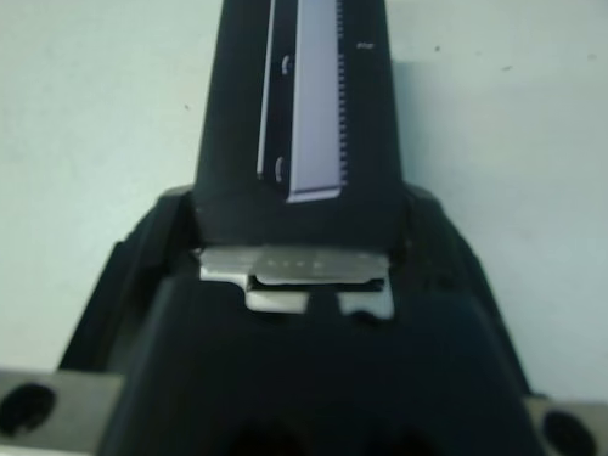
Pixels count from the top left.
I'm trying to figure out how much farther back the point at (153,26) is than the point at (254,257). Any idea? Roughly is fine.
106 mm
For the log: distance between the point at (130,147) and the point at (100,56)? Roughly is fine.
68 mm
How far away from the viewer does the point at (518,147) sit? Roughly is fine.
151 mm
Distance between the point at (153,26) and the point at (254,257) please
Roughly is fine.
179 mm
